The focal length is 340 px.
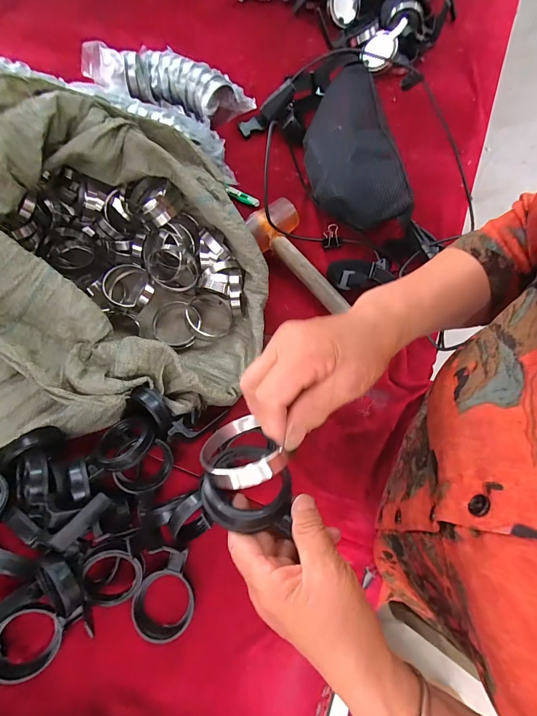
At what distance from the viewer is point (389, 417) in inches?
18.33

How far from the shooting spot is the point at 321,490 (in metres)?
0.446

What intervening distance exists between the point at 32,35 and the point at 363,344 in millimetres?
1091

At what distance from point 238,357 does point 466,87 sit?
2.507 feet

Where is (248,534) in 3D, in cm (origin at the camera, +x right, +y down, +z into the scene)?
(-1.5, 12.9, 24.6)

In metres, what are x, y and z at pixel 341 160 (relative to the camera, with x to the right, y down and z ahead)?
(0.116, -0.316, 0.539)

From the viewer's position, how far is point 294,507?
0.808ft

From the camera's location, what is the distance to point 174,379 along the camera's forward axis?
43.6 cm

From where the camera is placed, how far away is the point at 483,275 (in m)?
0.263

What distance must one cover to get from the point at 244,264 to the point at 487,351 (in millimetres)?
340

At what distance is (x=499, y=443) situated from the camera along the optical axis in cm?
18.6

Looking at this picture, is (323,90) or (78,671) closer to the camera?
(78,671)

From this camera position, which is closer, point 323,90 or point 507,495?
point 507,495

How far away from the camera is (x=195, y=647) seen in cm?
39.4

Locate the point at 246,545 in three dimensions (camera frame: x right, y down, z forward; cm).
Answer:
(-1.6, 13.3, 23.9)

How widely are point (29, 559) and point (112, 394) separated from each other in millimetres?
208

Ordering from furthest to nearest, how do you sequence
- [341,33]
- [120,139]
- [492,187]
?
[492,187] → [341,33] → [120,139]

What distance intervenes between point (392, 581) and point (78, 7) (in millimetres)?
1286

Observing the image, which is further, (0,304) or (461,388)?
(0,304)

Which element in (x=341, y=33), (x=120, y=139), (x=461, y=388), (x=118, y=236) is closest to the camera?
(x=461, y=388)

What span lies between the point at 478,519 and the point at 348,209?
1.579 ft

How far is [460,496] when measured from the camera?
0.198 metres

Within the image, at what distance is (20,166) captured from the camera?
15.07 inches
